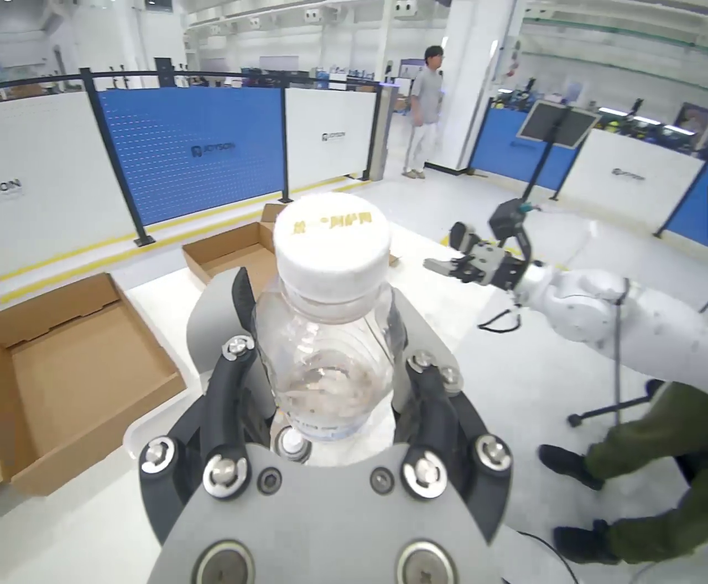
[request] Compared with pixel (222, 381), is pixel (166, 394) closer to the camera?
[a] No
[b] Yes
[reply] [a]
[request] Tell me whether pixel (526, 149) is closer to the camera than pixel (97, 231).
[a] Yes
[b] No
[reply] [b]
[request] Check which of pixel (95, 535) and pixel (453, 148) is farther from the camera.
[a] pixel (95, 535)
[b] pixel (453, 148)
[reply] [b]
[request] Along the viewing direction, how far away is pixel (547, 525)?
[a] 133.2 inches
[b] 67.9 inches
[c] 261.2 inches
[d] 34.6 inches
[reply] [d]
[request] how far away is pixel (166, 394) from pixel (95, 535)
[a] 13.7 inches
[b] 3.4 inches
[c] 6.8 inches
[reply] [c]
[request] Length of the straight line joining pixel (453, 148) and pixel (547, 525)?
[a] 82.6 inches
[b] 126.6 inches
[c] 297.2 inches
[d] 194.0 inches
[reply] [d]
